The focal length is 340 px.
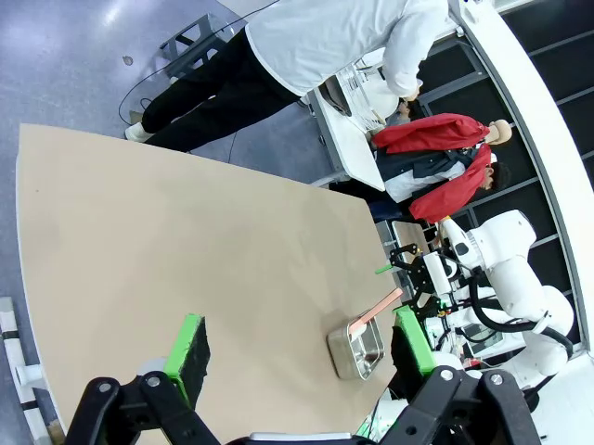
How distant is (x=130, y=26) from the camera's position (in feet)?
5.508

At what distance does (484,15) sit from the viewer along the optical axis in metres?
3.635

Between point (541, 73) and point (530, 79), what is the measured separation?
0.254 m

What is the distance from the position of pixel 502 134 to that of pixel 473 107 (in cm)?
269.2

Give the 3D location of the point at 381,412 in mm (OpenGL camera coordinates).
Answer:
(304, -651, -1044)

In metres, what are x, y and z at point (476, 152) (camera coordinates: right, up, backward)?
(1.062, 0.444, -1.753)

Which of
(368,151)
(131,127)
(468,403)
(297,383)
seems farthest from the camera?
(368,151)

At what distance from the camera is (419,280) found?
2.084 feet

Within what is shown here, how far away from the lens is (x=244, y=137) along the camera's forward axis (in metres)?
2.314

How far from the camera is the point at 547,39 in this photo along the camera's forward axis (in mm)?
3275

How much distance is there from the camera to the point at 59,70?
1.177m

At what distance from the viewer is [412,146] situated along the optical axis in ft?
6.429

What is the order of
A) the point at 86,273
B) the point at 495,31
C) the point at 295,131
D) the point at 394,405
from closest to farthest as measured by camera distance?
the point at 86,273 < the point at 394,405 < the point at 295,131 < the point at 495,31

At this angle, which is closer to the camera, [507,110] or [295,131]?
[295,131]

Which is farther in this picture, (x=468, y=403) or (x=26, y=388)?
(x=26, y=388)

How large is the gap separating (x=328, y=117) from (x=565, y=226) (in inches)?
146.70

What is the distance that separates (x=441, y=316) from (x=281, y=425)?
1790 millimetres

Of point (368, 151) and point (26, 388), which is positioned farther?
point (368, 151)

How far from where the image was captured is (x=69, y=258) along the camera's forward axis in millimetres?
293

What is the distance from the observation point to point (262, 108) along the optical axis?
42.88 inches

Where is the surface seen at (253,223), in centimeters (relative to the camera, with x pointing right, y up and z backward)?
(-7.5, 0.7, -59.9)

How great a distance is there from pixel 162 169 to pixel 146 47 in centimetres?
182.4

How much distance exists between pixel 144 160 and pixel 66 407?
0.328m
